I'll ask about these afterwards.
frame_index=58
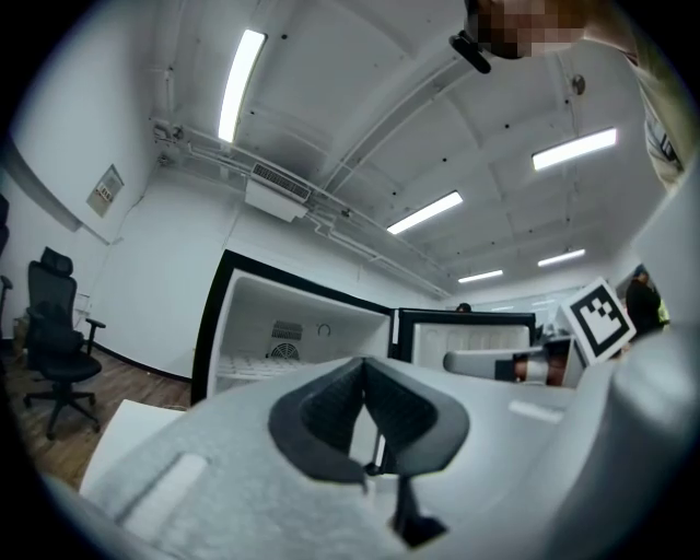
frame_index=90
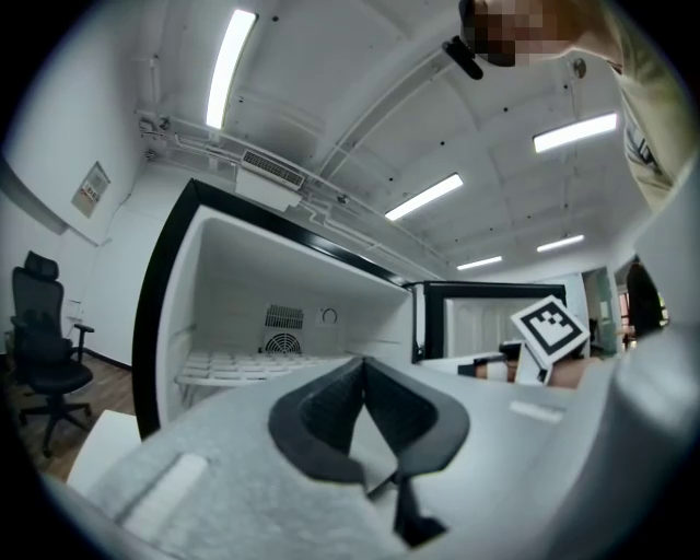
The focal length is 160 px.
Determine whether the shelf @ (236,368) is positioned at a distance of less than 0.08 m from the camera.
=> No.
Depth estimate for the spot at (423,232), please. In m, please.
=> About 4.15 m.
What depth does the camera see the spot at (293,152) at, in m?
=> About 2.08 m.
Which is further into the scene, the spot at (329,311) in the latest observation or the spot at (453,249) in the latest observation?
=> The spot at (453,249) in the latest observation.
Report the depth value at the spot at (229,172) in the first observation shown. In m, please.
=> About 2.12 m.
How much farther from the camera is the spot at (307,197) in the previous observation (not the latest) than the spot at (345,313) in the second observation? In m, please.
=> 1.83 m.
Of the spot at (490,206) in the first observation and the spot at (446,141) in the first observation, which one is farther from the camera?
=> The spot at (490,206) in the first observation.
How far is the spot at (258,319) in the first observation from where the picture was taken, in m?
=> About 0.39 m.
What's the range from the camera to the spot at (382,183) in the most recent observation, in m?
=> About 2.79 m.
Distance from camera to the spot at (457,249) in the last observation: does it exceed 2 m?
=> Yes.
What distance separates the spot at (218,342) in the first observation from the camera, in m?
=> About 0.17 m.
